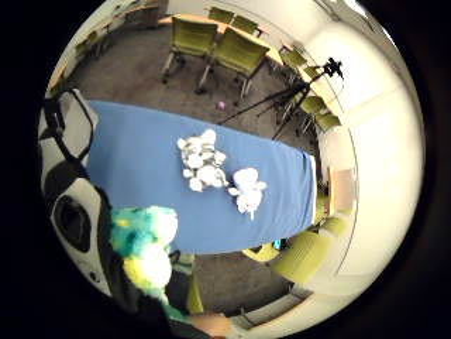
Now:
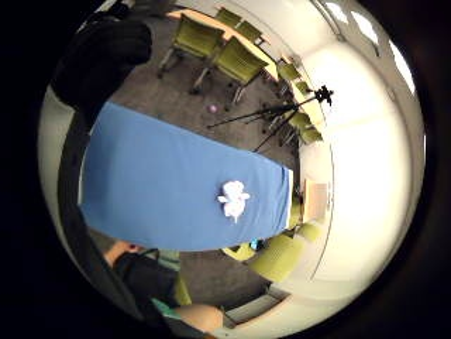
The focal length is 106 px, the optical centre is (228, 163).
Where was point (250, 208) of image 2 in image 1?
[268, 200]
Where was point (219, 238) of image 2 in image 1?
[233, 237]
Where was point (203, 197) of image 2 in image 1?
[212, 190]
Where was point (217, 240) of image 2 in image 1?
[232, 240]
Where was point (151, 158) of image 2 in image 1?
[151, 149]
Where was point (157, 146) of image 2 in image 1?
[156, 136]
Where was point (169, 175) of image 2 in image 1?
[171, 166]
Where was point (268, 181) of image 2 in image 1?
[288, 168]
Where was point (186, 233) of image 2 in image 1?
[194, 232]
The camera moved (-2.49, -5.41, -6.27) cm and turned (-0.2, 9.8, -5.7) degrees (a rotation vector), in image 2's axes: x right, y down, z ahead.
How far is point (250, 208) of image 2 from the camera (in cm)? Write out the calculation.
In image 1: (268, 200)
Lens distortion: small
Without the rotation = (268, 200) rotated by (0.2, -9.8, 5.7) degrees = (245, 201)
Shift in y = 201 - 208 = -7 px, too small to triangulate
Depth by eye ≈ 49.2 cm
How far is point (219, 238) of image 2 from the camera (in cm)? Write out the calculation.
In image 1: (233, 237)
Lens distortion: too large to triangulate
Depth by eye ≈ 39.2 cm
